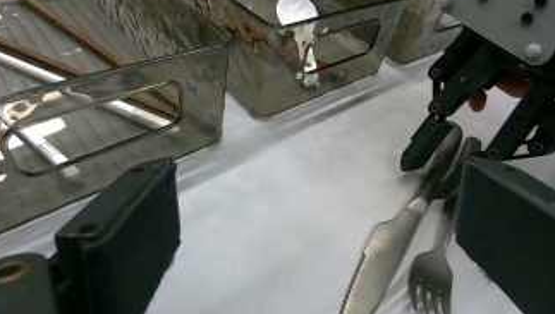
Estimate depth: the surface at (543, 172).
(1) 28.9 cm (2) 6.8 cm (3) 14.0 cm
1
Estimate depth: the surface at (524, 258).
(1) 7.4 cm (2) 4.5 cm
1
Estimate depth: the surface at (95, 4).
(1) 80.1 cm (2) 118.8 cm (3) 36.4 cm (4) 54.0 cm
3
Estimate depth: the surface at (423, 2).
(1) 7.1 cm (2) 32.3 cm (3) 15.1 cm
2
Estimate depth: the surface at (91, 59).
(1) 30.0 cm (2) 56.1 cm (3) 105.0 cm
1
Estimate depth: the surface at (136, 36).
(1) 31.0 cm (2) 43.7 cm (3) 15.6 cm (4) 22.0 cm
1
